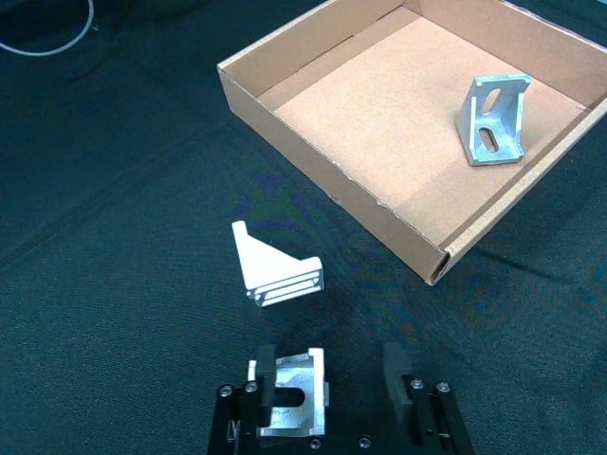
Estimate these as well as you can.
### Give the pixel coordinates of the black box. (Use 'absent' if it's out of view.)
absent

